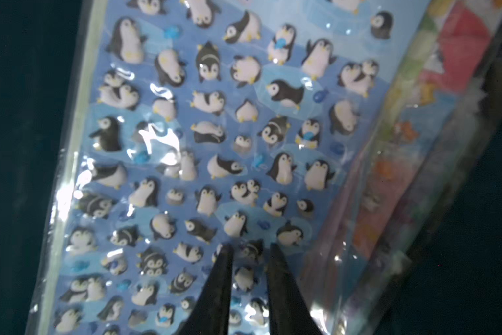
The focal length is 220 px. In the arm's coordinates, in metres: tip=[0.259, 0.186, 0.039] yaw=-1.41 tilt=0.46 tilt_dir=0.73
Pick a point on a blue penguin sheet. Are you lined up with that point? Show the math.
Blue penguin sheet: at (211, 112)
Going straight down, the gripper lands at: (254, 256)
Offset right in the image ≈ -0.014 m
Offset up in the image ≈ 0.060 m
Image right, in the arm's axes = (cos(yaw), sin(yaw)) = (cos(-1.41), sin(-1.41)) = (0.160, -0.987)
Image up, in the arm's axes = (-sin(yaw), cos(yaw)) = (0.987, 0.160)
Move = offset right × image right + offset up × image up = -0.014 × (0.160, -0.987) + 0.060 × (0.987, 0.160) = (0.057, 0.023) m
New position = tip + move = (0.259, 0.186) + (0.057, 0.023) = (0.316, 0.209) m
Distance to move = √(0.057² + 0.023²) = 0.061 m
Lined up (within 0.02 m)? 0.061 ≥ 0.02, so no
